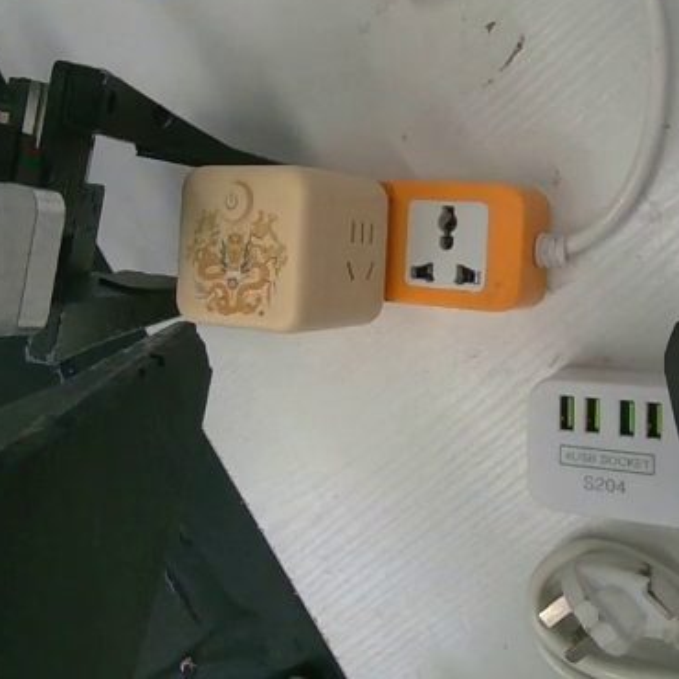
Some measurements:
**Question:** Starting your eye at the white plastic USB power strip in the image and moving it to the plug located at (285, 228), does your gaze move left or right?
**Answer:** Left

**Question:** From the camera's view, which side of the plug should you push, left or right, to slide it away from the white plastic USB power strip?
**Answer:** Right

